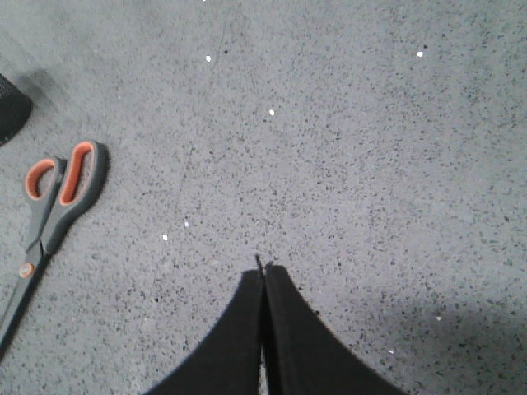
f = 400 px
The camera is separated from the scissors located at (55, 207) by 32.2 centimeters.
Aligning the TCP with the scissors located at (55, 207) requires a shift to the left.
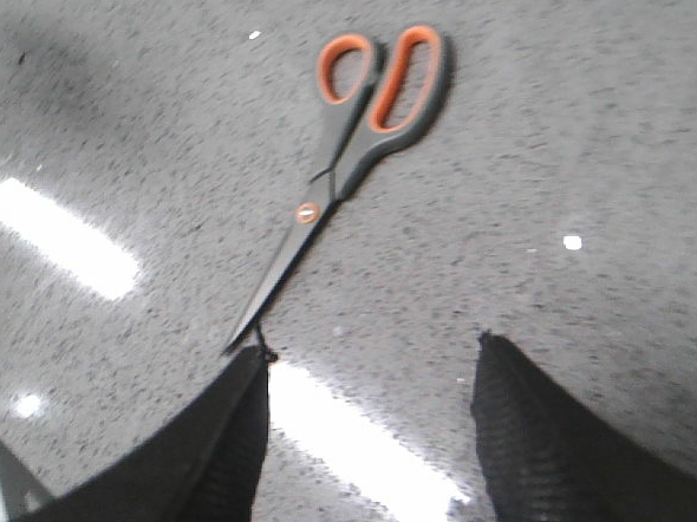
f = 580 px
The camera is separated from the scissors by 28.8 centimeters.
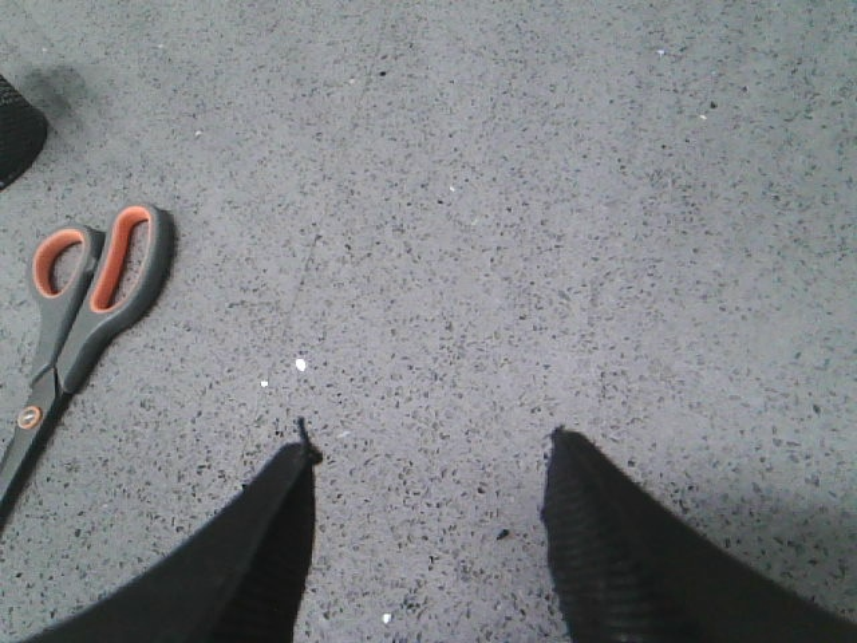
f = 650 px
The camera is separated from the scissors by 31.6 centimeters.
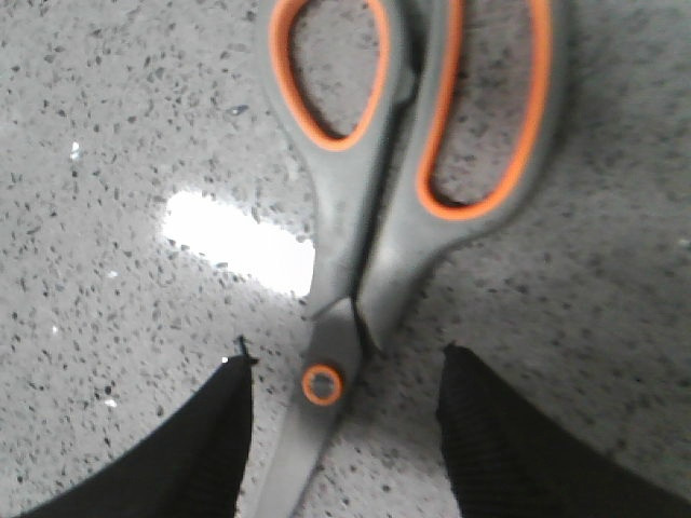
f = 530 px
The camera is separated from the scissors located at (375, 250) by 13.3 centimeters.
